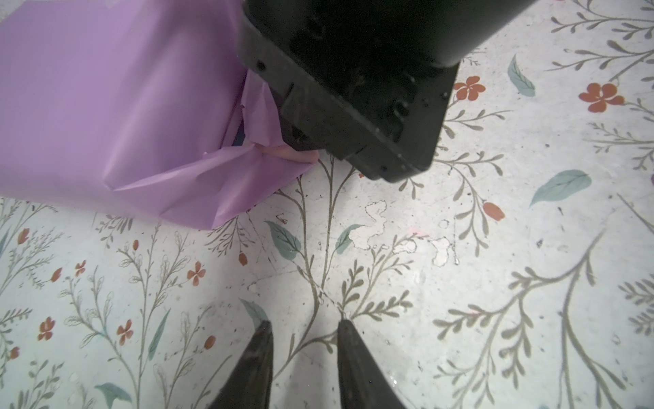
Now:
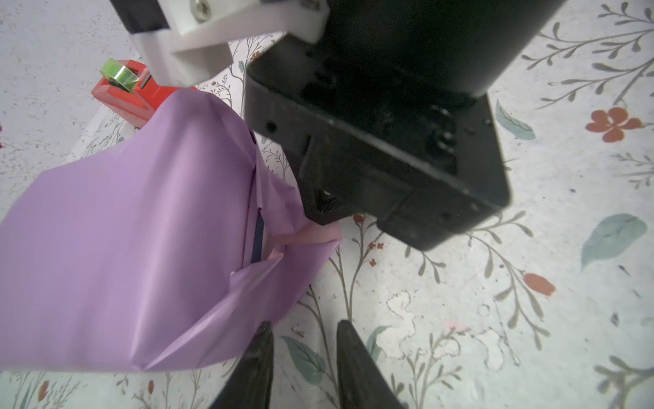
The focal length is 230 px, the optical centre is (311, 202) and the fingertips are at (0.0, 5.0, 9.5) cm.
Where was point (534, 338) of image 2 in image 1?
[475, 248]
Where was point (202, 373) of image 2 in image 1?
[187, 239]
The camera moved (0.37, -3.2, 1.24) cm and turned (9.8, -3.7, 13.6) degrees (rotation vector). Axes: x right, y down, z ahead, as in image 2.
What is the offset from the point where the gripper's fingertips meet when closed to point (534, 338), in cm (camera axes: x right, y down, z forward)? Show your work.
Match in image 1: (475, 248)
Lens distortion: small
With the camera's turn undone = (475, 248) rotated by (-9.8, 3.7, -13.6) degrees = (517, 248)
Shift in y = 248 - 338 = -90 px
Pixels from centre = 248 - 202 = 46 px
Depth = (focal length * move down - pixels from centre * move ahead) / shift = (230 * (-3.2) - 46 * 1.24) / (-90) = (-736 - 57.04) / (-90) = -793.04 / (-90) = 8.8 cm
Right of the camera: about 8.6 cm
Down from the camera: about 4.9 cm
Offset = (right, down, depth) - fingertips = (8.6, 4.9, 8.8) - (0.0, 5.0, 9.5) = (8.6, -0.1, -0.7) cm
If I closed now, would that point be between the fingertips? no
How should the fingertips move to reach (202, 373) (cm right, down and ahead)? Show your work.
Match in image 1: (187, 239)
Lens distortion: small, but non-square pixels can throw off triangulation
Depth: about 14.9 cm
Right of the camera: about -7.1 cm
Down from the camera: about 10.4 cm
Offset = (right, down, depth) - fingertips = (-7.1, 10.4, 14.9) - (0.0, 5.0, 9.5) = (-7.1, 5.4, 5.4) cm
If I closed now, would that point be between the fingertips? no
